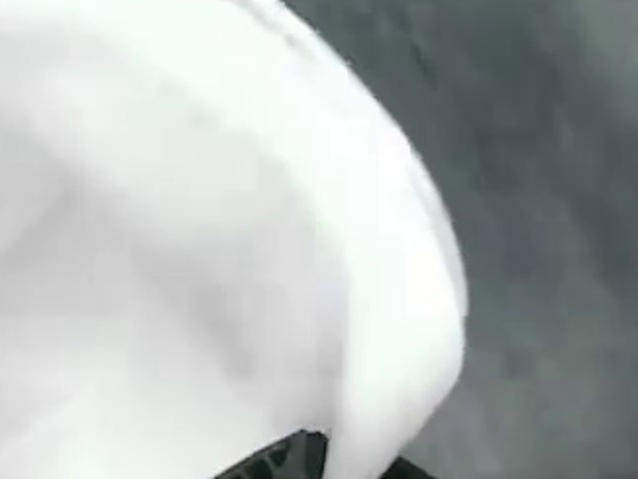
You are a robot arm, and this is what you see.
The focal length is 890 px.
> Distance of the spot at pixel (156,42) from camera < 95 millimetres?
no
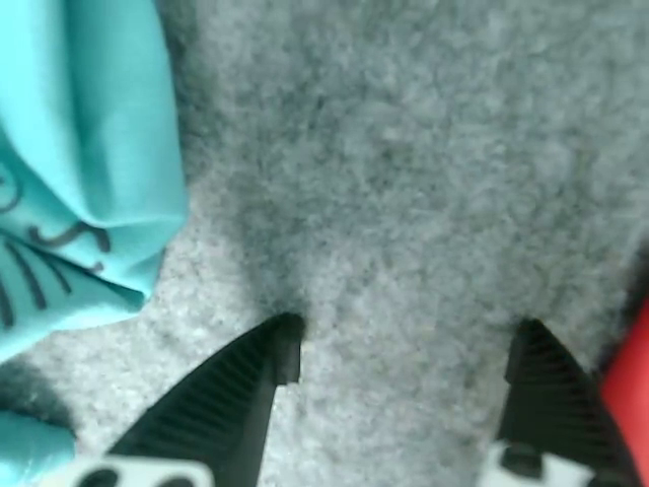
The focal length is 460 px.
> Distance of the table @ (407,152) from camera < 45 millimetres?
no
